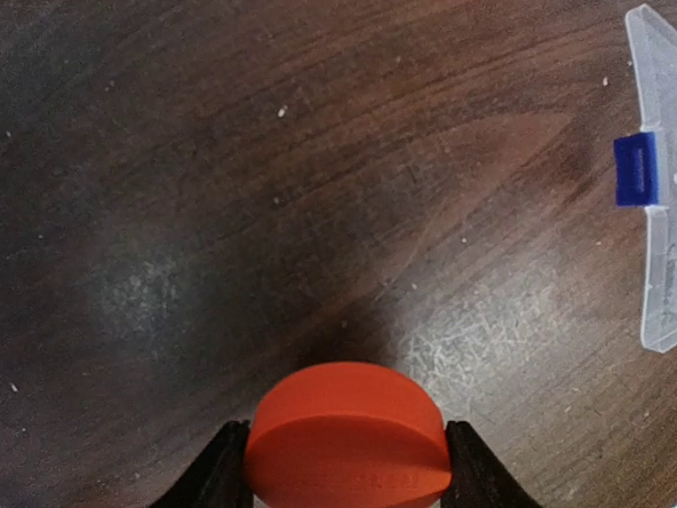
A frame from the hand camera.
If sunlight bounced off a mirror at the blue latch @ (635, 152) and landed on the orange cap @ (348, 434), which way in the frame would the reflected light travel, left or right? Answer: left
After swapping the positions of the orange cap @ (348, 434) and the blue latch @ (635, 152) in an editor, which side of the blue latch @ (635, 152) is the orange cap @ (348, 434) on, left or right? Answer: right
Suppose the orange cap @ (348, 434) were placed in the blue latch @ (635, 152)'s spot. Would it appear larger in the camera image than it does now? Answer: no
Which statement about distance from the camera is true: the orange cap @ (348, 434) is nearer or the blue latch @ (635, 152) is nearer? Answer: the orange cap is nearer
